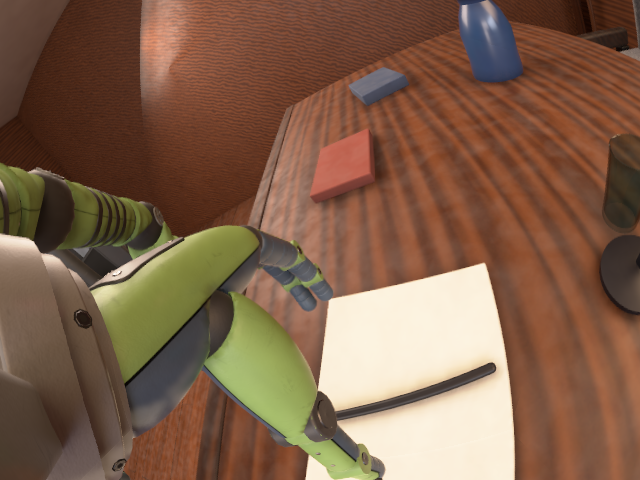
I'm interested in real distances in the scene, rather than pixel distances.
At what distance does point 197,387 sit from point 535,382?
186.1cm

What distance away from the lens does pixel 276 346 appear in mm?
80

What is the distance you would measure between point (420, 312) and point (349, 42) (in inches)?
87.40

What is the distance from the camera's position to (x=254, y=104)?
2193 millimetres

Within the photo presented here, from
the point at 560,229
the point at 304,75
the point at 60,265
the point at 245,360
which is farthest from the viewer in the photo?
the point at 304,75

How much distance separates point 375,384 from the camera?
27.9 centimetres

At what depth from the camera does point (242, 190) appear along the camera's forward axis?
2.85 m

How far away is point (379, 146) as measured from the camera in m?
0.61

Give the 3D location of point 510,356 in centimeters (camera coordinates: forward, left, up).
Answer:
(22.4, -19.5, -11.9)

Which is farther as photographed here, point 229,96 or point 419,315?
point 229,96

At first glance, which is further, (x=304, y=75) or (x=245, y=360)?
(x=304, y=75)

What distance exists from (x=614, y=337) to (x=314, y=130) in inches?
37.02

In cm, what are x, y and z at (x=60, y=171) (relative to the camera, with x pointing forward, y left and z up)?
(244.2, 334.4, 88.3)

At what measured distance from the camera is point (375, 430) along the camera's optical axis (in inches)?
9.55

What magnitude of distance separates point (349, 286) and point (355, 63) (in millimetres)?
2147

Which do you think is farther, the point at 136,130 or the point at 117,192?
the point at 117,192

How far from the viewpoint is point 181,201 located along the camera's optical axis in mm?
2937

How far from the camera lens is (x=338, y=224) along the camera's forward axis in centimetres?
51.1

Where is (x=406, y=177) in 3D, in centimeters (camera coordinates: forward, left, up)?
(49.3, -16.0, 11.5)

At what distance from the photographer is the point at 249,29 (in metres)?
1.72

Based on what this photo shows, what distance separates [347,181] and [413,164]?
13.4 cm

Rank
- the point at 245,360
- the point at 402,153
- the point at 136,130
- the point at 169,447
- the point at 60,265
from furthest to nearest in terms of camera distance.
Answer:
the point at 136,130 → the point at 169,447 → the point at 402,153 → the point at 245,360 → the point at 60,265

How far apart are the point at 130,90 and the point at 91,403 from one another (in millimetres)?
2990
